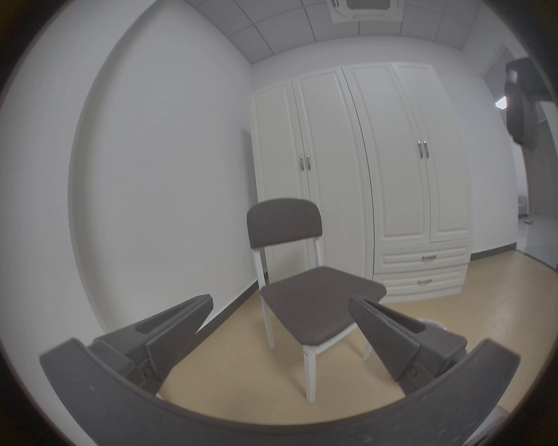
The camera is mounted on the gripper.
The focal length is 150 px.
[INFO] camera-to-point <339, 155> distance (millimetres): 877
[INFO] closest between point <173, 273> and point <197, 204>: point <173, 273>
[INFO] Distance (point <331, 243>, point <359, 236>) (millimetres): 188
